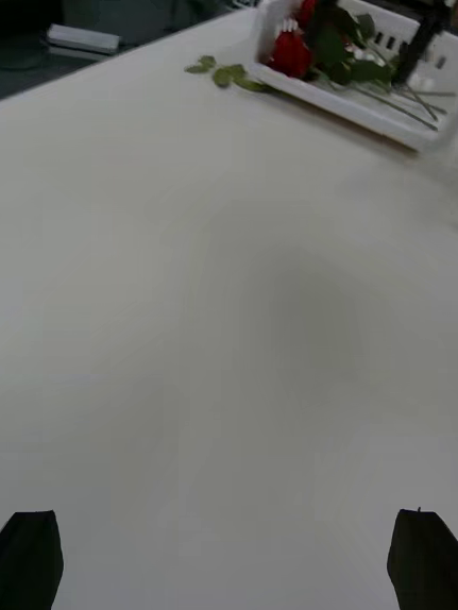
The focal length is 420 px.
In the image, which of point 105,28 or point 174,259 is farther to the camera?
point 105,28

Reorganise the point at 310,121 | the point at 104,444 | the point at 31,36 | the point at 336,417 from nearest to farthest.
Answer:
the point at 104,444 < the point at 336,417 < the point at 310,121 < the point at 31,36

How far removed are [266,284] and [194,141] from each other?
270mm

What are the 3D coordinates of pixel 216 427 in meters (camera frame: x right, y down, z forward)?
(-0.010, 0.096, 0.323)

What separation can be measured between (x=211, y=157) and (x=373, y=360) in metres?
0.343

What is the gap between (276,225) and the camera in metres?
0.498

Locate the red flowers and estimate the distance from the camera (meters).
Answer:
(293, 49), 0.674 meters

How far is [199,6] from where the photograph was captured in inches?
77.48

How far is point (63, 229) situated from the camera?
432mm

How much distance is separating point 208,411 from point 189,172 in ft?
1.074

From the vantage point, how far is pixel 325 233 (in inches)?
19.93

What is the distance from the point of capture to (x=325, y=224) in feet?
1.697

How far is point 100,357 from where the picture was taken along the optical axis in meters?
0.344

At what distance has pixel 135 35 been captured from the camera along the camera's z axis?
8.655 ft

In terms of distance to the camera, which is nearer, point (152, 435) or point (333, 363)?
point (152, 435)

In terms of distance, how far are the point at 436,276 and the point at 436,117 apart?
0.424 m

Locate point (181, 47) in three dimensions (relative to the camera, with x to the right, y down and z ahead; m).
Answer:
(-0.090, -0.484, 0.789)

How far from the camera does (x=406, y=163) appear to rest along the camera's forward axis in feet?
2.162
